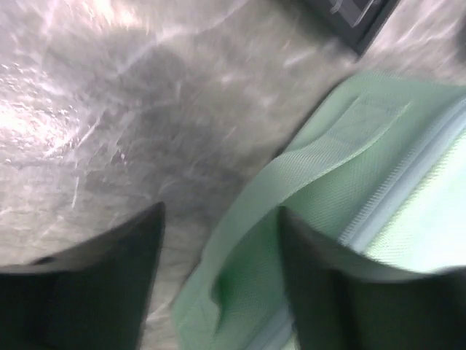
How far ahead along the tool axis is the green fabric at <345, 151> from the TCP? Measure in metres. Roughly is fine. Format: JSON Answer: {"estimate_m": 0.02}
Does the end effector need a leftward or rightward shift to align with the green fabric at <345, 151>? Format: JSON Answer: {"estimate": "right"}
